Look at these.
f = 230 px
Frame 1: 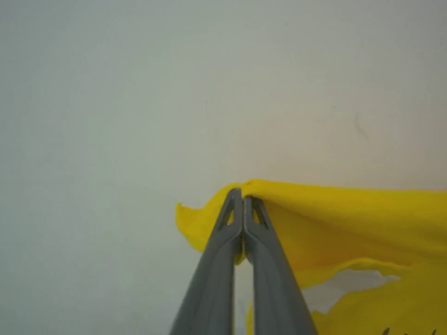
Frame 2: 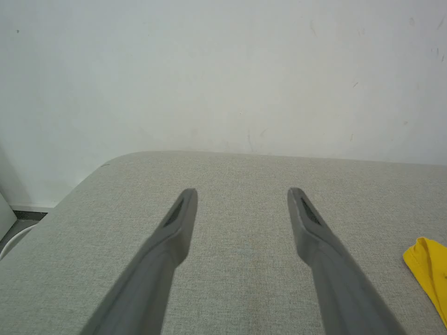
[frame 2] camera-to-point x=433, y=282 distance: 7.3 inches
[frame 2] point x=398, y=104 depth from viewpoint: 19.4 inches
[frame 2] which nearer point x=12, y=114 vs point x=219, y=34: Point x=219, y=34
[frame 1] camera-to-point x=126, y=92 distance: 11.3 inches
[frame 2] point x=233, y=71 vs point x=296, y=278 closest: Point x=296, y=278
